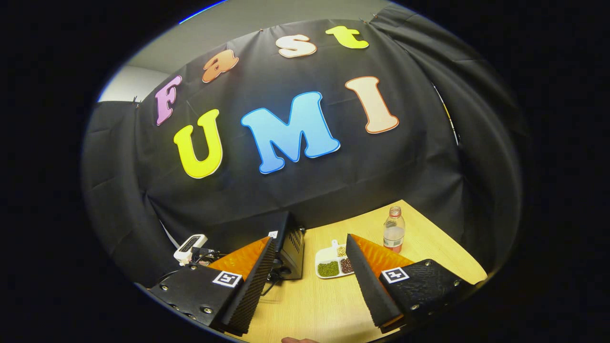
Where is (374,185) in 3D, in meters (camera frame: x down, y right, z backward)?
(0.051, 0.312, -0.641)

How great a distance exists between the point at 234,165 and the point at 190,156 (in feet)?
0.825

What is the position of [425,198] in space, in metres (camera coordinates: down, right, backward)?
(0.143, 0.635, -0.620)

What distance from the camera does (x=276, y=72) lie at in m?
0.513

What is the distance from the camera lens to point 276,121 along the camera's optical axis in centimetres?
56.8

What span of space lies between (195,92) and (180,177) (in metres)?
0.505

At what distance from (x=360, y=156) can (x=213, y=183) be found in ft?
2.217

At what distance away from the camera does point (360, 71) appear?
0.498 meters

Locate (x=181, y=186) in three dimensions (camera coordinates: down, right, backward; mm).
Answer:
(67, -639, -590)

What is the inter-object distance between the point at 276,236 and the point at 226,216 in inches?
16.29

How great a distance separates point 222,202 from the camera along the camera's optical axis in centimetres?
65.7

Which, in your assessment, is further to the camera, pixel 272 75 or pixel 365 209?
pixel 365 209

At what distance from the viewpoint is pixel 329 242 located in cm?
56.3

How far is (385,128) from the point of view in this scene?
565 mm

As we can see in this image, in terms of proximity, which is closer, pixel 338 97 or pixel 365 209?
pixel 338 97

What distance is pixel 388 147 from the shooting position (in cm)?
58.9

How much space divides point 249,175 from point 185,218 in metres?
0.484

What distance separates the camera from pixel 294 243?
18.34 inches

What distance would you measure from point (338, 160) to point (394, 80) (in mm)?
536

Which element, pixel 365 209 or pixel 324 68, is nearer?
pixel 324 68

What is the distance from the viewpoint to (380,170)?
0.620 meters
